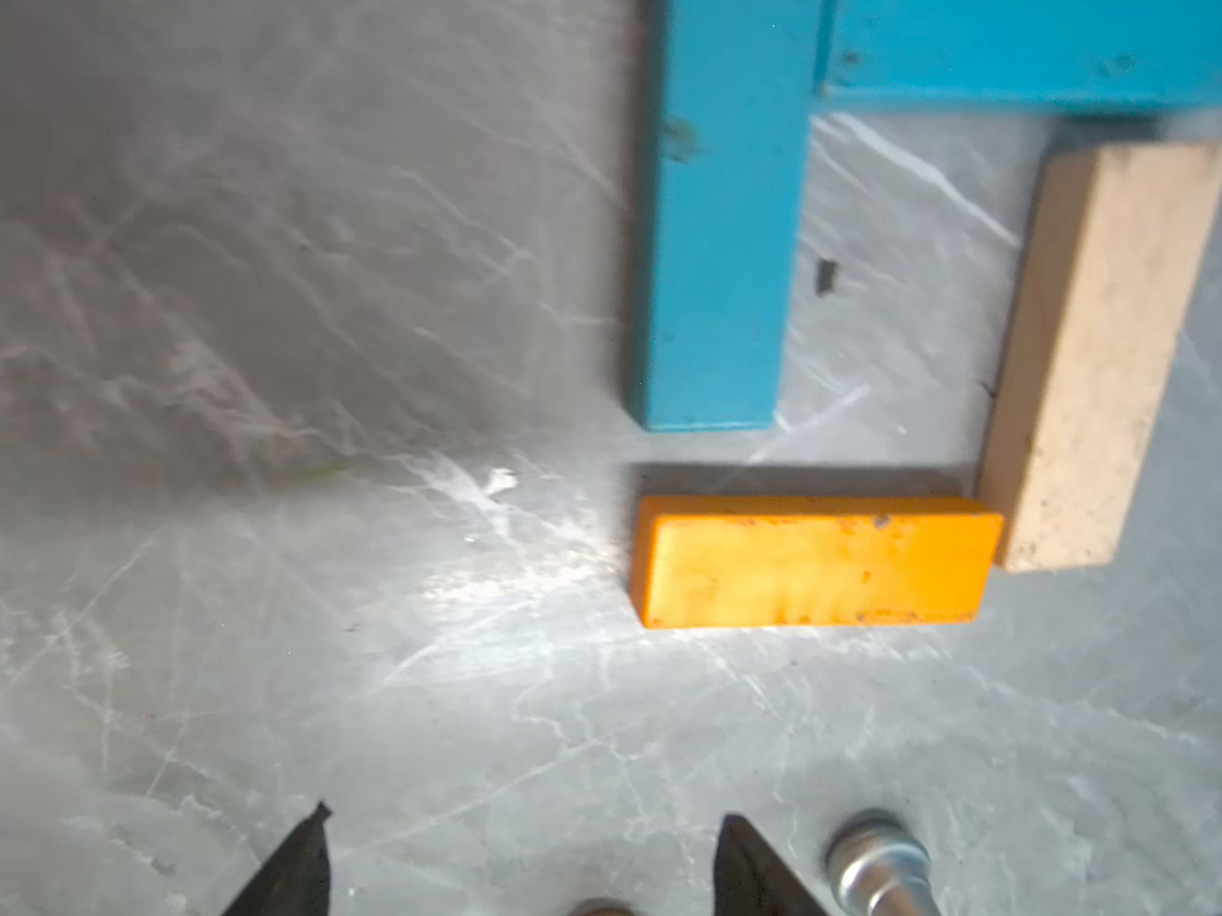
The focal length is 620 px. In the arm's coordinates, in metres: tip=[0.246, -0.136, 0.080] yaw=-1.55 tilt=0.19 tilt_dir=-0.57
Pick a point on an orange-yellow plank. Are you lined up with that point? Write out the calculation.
Orange-yellow plank: pixel (733, 559)
Going straight down, the gripper lands at: (498, 624)
Offset right in the picture ≈ 0.055 m
Offset up in the picture ≈ 0.020 m
Picture right, in the arm's axes = (cos(yaw), sin(yaw)) = (cos(-1.55), sin(-1.55)) = (0.021, -1.000)
Picture up, in the arm's axes = (-sin(yaw), cos(yaw)) = (1.000, 0.021)
Move = offset right * picture right + offset up * picture up = 0.055 * (0.021, -1.000) + 0.020 * (1.000, 0.021) = (0.021, -0.055) m
Goal = tip + move = (0.246, -0.136) + (0.021, -0.055) = (0.267, -0.191) m
Distance to move = sqrt(0.021^2 + (-0.055)^2) = 0.059 m
Lined up (within 0.02 m)? 0.059 >= 0.02, so no
